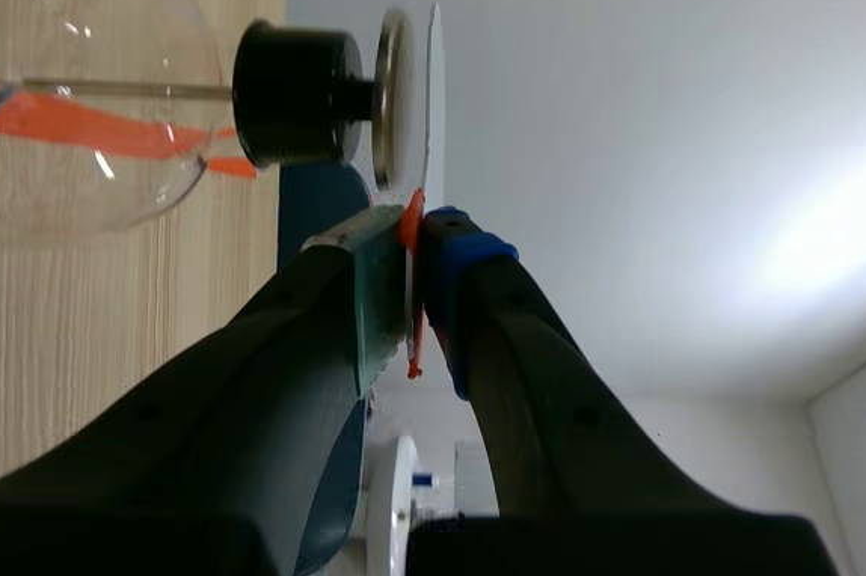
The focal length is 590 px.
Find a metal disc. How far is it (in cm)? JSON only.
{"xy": [396, 45], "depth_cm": 13.7}
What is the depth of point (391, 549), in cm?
210.2
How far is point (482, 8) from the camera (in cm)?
111.8
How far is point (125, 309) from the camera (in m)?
0.297
